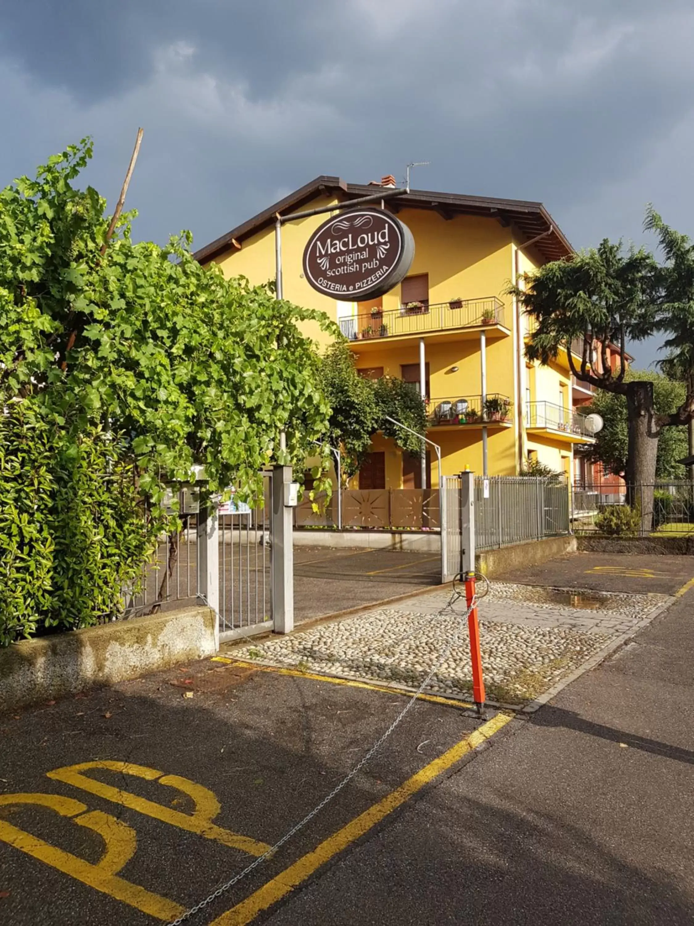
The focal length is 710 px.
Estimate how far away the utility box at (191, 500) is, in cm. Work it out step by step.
Endpoints: (189, 486), (189, 515)
True size ≈ 27.1 cm
Size in pixels = 515 − 486 = 29 px
Depth = focal length × true size / size in pixels = 710 × 27.1 / 29 = 663.5 cm
